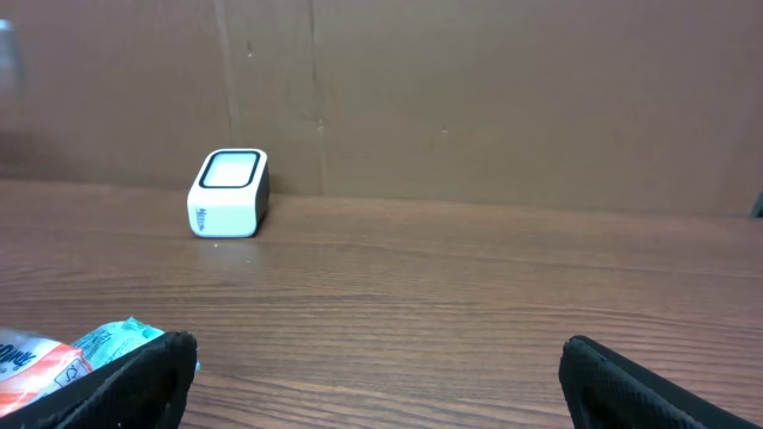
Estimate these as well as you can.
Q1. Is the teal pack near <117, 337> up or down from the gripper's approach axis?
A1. Down

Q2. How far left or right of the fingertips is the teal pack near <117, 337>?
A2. 13.3 centimetres to the left

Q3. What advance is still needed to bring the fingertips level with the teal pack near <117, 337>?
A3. Roughly 7.8 centimetres

